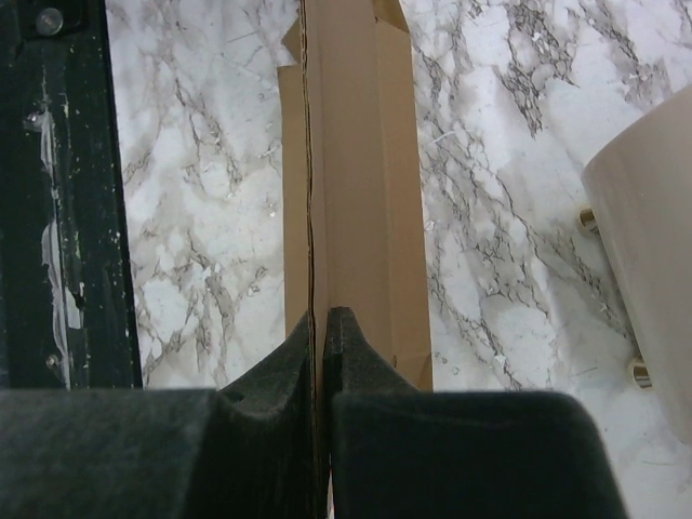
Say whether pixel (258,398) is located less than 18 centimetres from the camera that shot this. Yes.
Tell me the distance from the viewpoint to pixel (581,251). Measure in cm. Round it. I'd say 34 centimetres.
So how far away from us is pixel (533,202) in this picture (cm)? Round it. The camera is 35 centimetres from pixel (533,202).
